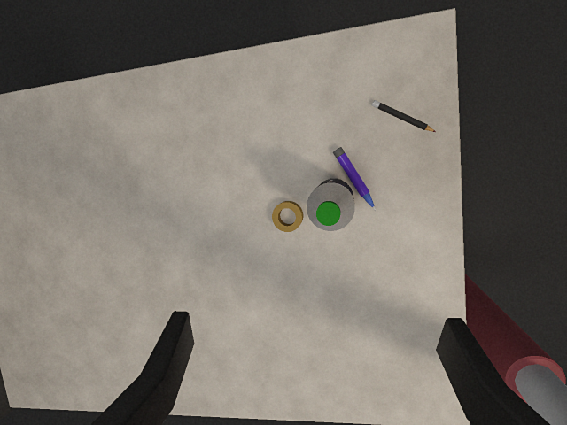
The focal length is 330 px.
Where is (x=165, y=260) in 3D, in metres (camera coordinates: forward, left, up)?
(0.669, 0.239, -0.098)

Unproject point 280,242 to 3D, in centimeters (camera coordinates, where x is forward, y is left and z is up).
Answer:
(61.7, 0.6, -5.5)

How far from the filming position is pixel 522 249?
1160mm

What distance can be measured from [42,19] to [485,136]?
1775 mm

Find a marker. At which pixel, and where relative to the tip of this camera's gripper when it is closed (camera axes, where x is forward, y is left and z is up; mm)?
[353, 175], offset (424, -106, 110)

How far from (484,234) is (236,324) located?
0.97 m

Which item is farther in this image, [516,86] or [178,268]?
[516,86]

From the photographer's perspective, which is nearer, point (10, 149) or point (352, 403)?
point (352, 403)

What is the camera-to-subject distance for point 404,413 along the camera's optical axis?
626 millimetres

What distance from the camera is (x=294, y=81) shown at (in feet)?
1.86

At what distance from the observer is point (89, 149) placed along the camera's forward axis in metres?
0.66

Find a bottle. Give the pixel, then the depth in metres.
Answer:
[330, 208], 0.408 metres

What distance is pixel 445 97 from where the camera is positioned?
0.53 metres

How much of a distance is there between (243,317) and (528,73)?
117.2 centimetres

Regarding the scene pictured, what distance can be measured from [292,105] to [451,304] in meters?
0.44

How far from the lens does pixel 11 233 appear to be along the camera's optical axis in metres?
0.73

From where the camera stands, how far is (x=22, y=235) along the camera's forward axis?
28.54 inches

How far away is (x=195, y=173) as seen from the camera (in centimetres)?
62.7

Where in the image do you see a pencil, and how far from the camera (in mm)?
(401,116), 535 mm

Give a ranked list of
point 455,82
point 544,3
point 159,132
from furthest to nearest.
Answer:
point 544,3 → point 159,132 → point 455,82
